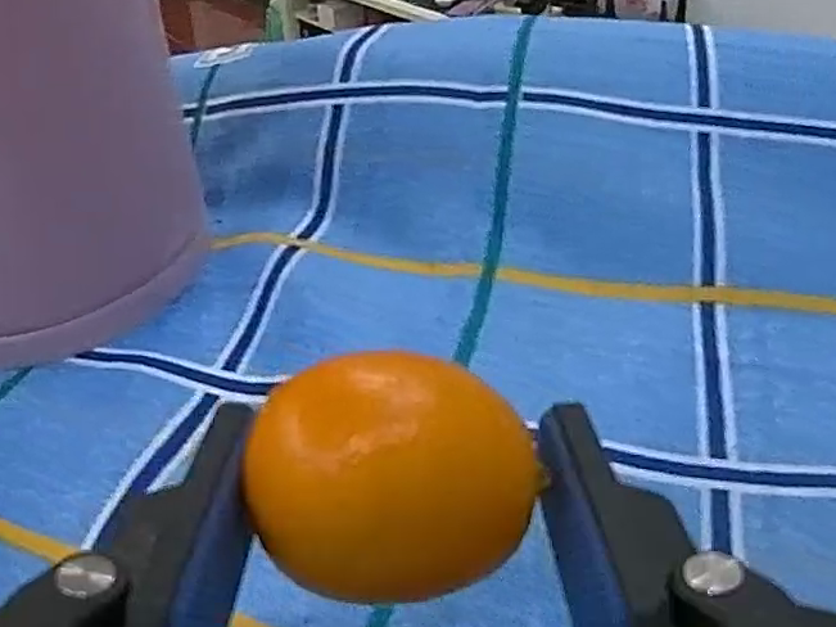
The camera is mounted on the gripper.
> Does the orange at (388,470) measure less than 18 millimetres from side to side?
No
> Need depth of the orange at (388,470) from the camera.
9.1 centimetres
